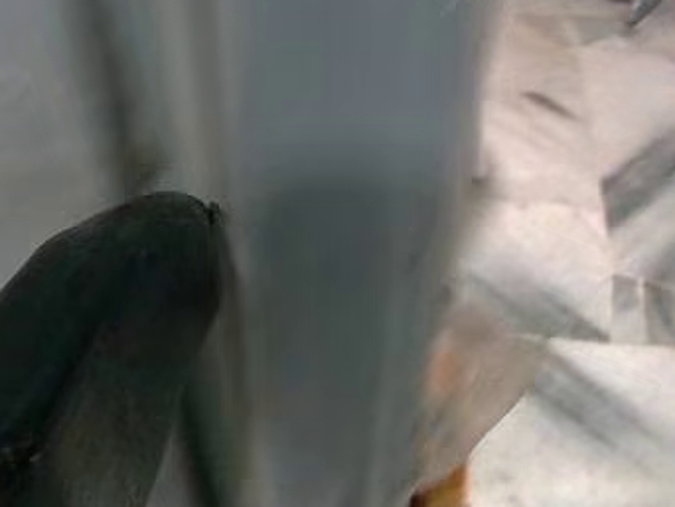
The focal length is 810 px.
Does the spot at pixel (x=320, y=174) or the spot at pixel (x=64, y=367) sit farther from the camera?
The spot at pixel (x=320, y=174)

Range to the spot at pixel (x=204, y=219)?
~0.086 metres

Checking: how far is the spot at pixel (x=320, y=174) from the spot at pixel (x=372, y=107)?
~0.010 metres

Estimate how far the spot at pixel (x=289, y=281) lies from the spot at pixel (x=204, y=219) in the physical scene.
~0.019 metres

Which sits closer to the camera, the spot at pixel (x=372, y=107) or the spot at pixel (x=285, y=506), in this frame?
The spot at pixel (x=372, y=107)

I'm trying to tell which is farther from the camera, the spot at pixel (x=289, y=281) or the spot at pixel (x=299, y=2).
The spot at pixel (x=289, y=281)

